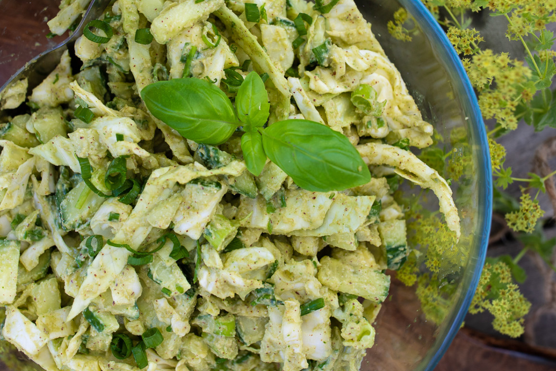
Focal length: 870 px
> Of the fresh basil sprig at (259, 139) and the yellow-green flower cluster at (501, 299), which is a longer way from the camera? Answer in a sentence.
Checking the fresh basil sprig at (259, 139) against the yellow-green flower cluster at (501, 299), the farther from the camera turns out to be the yellow-green flower cluster.
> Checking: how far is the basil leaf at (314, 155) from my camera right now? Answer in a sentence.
The distance from the camera to the basil leaf at (314, 155) is 33.1cm.
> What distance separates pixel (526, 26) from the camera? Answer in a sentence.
The camera sees pixel (526, 26) at a depth of 37.2cm.
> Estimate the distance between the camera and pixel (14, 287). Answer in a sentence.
In camera coordinates, pixel (14, 287) has a depth of 36.6cm.
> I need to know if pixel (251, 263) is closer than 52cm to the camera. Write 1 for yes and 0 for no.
1
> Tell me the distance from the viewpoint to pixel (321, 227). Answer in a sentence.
From the look of it, pixel (321, 227) is 36.6cm from the camera.
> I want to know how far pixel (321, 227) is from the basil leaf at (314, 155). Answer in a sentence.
Taking depth into account, pixel (321, 227) and the basil leaf at (314, 155) are 4.8cm apart.
